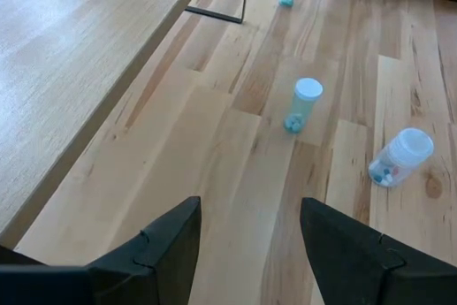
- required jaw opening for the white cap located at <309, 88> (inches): 1.1
